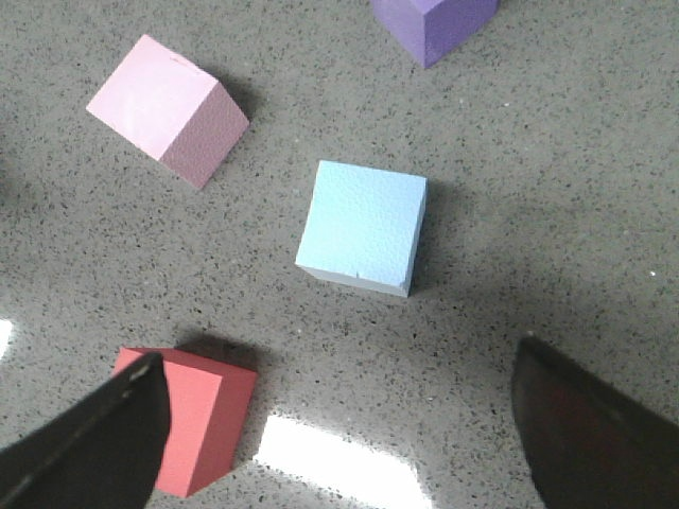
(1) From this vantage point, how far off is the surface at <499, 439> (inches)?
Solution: 11.8 inches
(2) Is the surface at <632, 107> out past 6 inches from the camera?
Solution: yes
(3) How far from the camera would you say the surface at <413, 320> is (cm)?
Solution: 32.1 centimeters
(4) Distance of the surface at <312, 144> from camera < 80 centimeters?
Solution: yes
